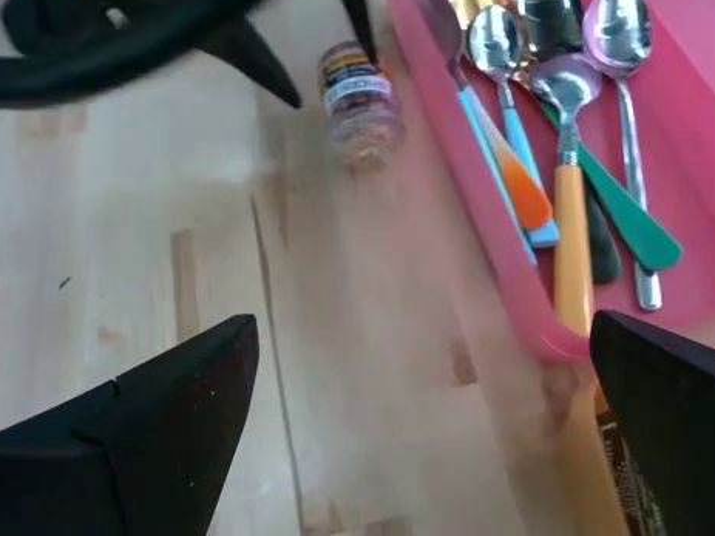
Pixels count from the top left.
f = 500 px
Q1. From the camera's view, if the gripper moved a little rightward, would the space between it and the cutlery get larger or smaller?
A1. smaller

Q2. Would a rightward swipe starting at the cutlery, as seen by the camera, head toward the jar?
A2. no

